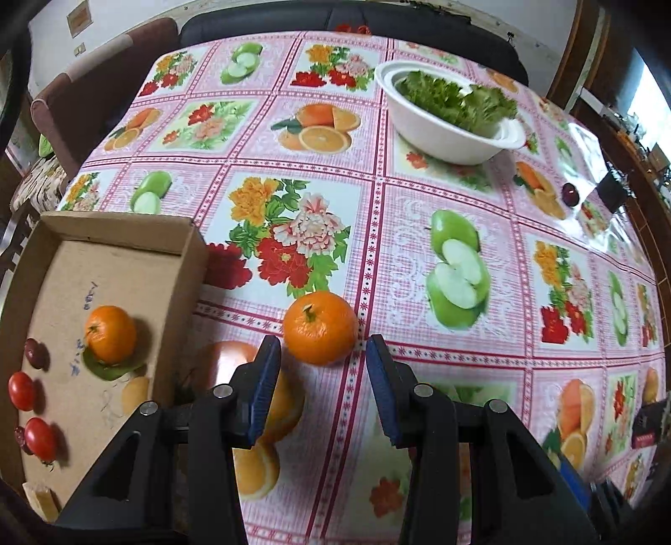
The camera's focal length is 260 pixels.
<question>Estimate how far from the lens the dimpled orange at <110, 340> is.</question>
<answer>0.099 metres</answer>
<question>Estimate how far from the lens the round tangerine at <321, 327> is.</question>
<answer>0.109 metres</answer>
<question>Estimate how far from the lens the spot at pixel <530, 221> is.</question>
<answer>0.174 metres</answer>
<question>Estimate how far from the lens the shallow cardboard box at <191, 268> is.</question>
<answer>0.125 metres</answer>
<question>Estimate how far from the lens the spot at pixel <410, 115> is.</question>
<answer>0.160 metres</answer>
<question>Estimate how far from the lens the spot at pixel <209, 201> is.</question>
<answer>0.174 metres</answer>
